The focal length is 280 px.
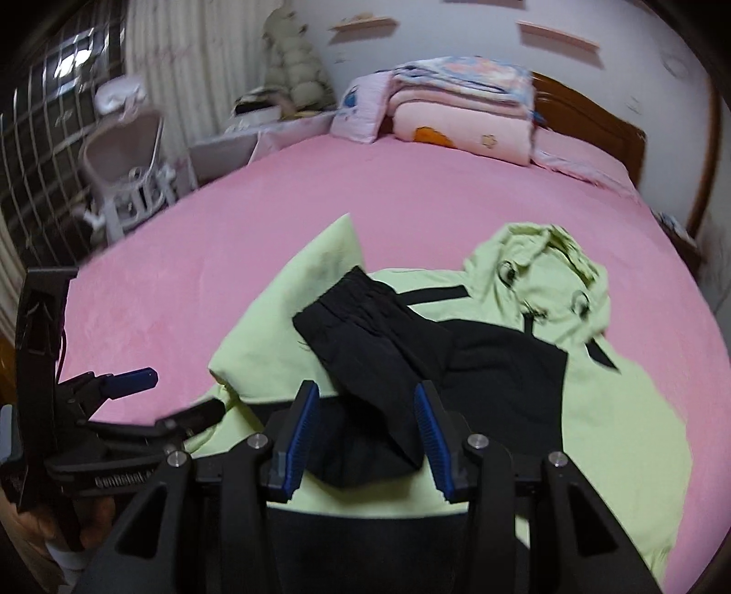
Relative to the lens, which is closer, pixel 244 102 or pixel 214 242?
pixel 214 242

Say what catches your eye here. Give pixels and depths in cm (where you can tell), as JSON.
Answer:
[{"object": "pink bed", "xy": [411, 192], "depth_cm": 63.4}, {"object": "low bedside cabinet", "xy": [229, 151], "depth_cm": 106.5}, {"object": "black cuff", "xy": [379, 329]}, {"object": "white chair", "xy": [128, 151]}]

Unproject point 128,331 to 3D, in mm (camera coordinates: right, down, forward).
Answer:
(-385, 27, 330)

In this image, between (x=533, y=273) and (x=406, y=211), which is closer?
(x=533, y=273)

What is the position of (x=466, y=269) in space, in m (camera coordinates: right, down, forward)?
(0.143, -0.064, 0.378)

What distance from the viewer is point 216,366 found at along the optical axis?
15.6 cm

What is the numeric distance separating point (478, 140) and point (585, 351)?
3.373 ft

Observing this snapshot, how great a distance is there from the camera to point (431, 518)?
0.551 ft

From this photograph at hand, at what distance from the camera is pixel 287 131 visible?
1.062 metres

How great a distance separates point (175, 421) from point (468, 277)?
1.193 feet

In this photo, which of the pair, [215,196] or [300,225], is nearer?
[300,225]

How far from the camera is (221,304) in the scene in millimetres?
369

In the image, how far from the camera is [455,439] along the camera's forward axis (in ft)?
0.256

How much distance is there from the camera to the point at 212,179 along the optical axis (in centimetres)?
123.3

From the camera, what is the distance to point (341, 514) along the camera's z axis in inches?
6.73

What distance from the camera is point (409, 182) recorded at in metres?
0.684

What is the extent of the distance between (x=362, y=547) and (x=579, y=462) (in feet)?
0.725

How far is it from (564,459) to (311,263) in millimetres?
205
